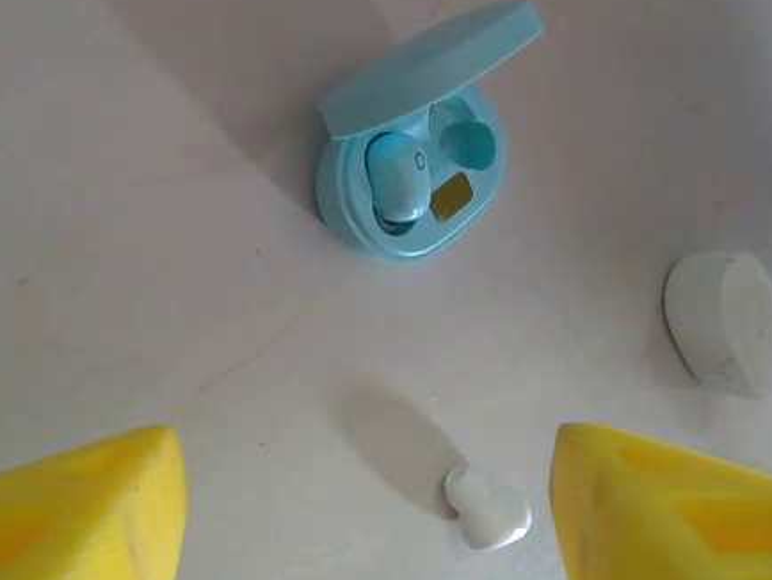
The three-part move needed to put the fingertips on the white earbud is 3.3 centimetres to the right, 8.5 centimetres down and 6.5 centimetres forward.
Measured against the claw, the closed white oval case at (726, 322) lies right.
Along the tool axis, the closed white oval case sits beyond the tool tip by 13.1 centimetres.
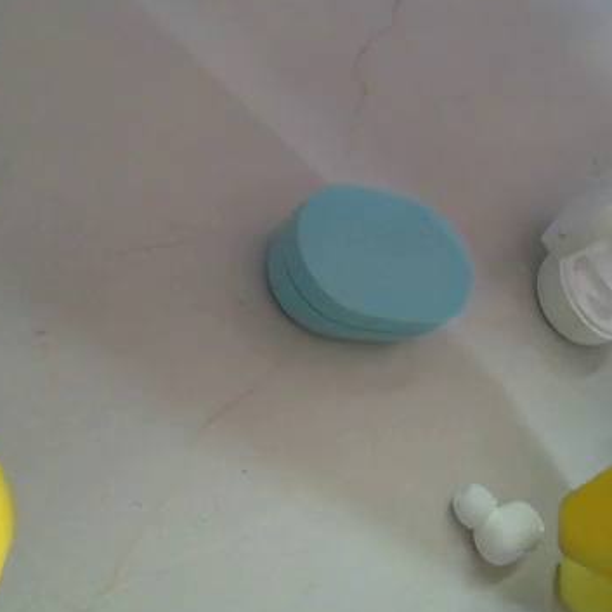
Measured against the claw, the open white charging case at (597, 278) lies right.
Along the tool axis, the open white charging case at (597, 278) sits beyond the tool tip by 14.8 centimetres.
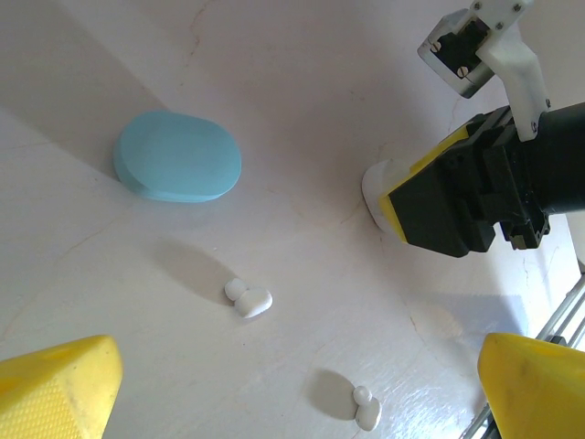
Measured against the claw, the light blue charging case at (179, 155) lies left.
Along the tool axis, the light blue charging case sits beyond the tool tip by 9.3 centimetres.
